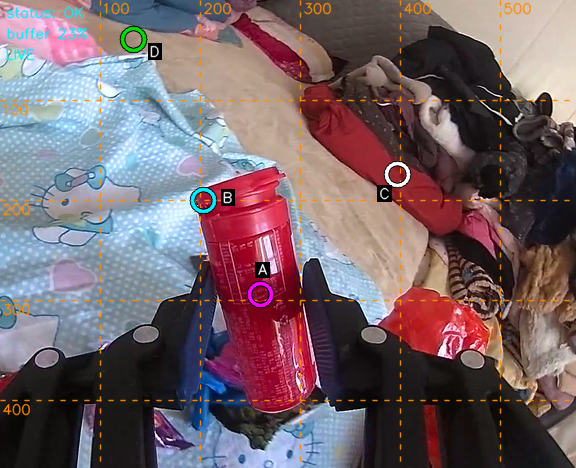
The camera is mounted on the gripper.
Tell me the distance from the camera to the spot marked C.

80.4 cm

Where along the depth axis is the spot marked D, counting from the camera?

53.2 cm

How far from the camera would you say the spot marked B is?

10.1 cm

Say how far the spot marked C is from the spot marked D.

69.1 cm

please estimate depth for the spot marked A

10.6 cm

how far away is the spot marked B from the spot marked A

3.5 cm

